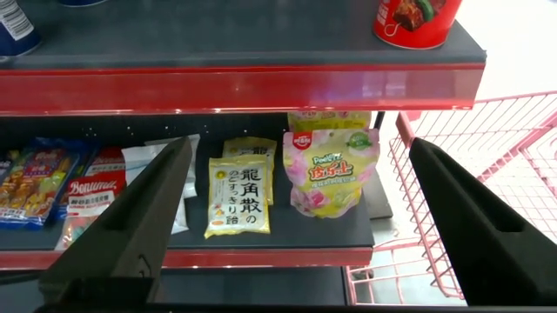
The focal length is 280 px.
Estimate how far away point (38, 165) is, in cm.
66.3
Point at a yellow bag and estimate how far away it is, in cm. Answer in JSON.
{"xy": [238, 209], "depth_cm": 61.8}
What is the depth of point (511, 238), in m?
0.075
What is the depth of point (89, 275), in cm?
6.1
